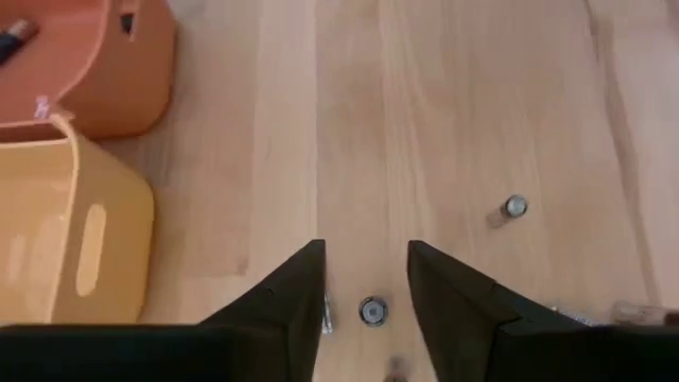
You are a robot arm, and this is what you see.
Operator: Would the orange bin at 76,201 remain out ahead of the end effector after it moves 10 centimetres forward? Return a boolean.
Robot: False
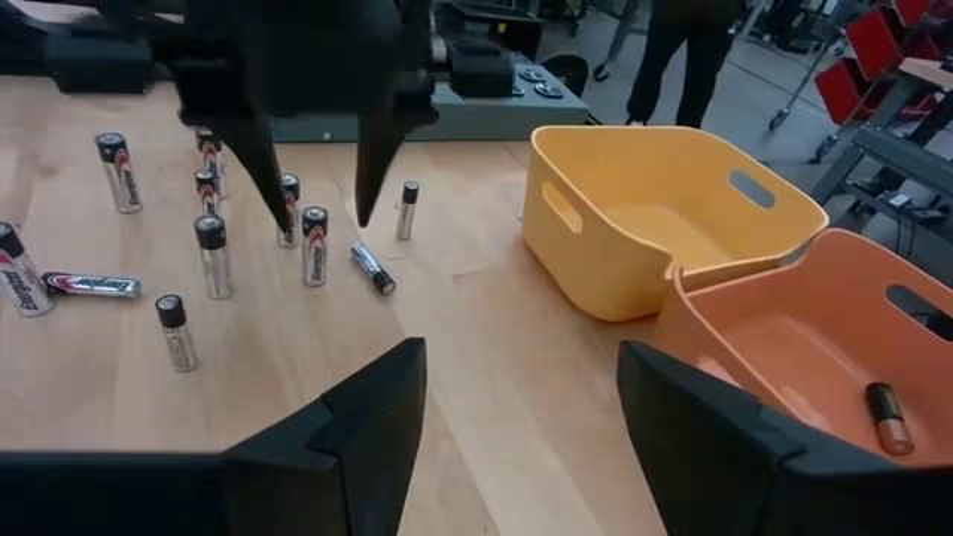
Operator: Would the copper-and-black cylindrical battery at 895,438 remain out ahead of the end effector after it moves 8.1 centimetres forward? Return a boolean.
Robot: True
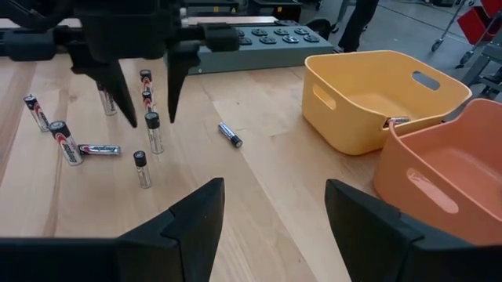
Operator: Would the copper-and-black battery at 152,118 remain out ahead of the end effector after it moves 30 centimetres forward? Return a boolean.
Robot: False
